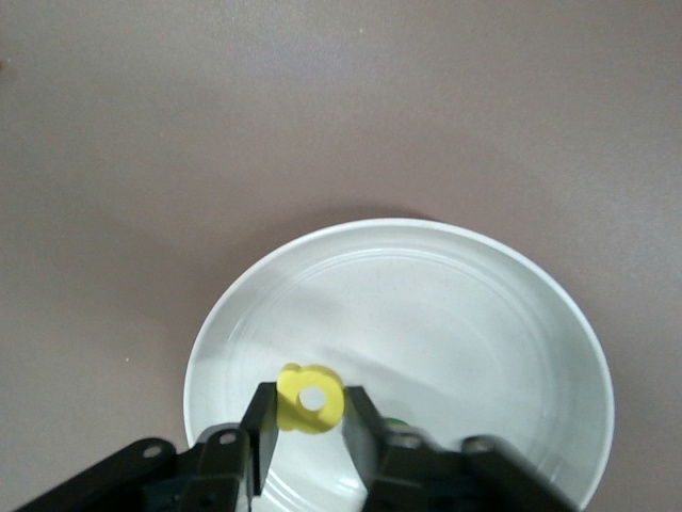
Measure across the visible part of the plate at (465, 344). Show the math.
Physical span ≈ 17.8 cm
Opposite edges: (207, 316), (609, 380)
Span in the image = sqrt((609 - 207)^2 + (380 - 316)^2) = 407 px
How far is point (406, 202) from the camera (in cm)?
19.4
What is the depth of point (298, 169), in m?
0.195
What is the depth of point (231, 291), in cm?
18.1
